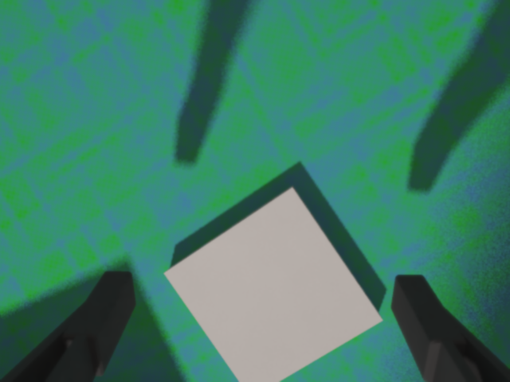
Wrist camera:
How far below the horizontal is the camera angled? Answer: around 82 deg
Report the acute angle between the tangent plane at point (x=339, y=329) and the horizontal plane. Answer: around 0 deg
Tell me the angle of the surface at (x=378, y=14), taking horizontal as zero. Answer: around 0 deg
